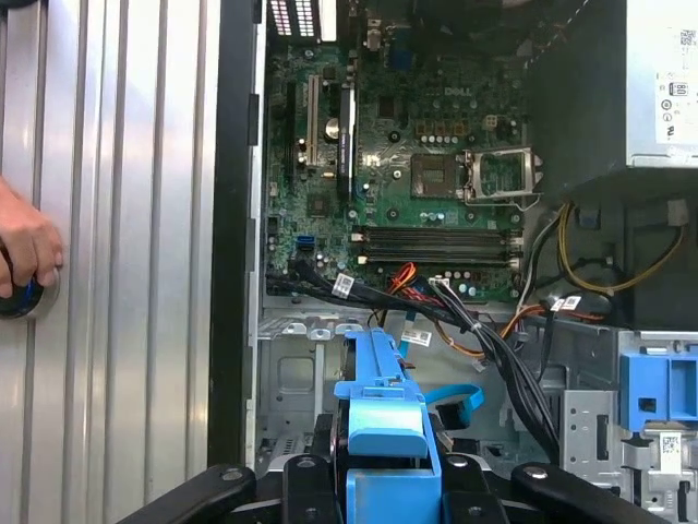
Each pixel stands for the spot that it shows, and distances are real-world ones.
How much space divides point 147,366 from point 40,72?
31.6 centimetres

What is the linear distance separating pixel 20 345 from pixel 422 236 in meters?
0.41

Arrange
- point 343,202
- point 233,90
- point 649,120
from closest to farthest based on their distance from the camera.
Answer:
1. point 233,90
2. point 649,120
3. point 343,202

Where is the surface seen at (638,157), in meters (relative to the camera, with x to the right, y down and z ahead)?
(0.189, -0.070, 0.277)

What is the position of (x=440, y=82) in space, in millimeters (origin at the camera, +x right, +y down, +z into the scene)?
(91, -179, 418)

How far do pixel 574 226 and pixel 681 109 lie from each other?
0.526ft

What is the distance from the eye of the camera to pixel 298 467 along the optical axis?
10.7cm

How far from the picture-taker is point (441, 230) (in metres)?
0.41

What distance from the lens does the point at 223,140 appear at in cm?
25.5

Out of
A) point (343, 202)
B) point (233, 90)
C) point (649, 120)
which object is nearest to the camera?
point (233, 90)

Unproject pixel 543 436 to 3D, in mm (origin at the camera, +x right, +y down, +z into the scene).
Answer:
(137, 118, 299)

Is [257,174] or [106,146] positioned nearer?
[257,174]

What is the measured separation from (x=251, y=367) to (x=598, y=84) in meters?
0.31

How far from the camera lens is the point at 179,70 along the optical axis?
0.43m

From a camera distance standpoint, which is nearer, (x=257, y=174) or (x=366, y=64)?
(x=257, y=174)

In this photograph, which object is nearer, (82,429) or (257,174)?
(257,174)

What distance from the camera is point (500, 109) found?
41.8 centimetres

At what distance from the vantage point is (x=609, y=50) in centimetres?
29.8

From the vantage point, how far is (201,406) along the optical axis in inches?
16.81

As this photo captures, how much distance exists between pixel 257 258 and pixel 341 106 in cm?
15.8

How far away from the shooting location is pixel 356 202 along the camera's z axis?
414mm

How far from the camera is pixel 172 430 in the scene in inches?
16.77

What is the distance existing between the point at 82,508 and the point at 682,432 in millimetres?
512
